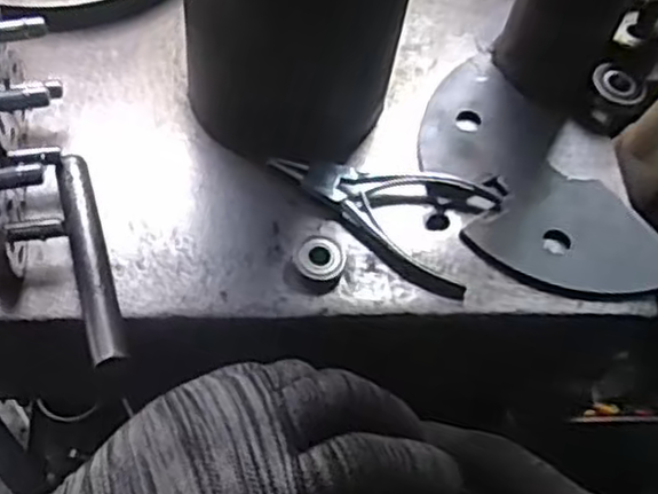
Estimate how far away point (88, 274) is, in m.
0.467
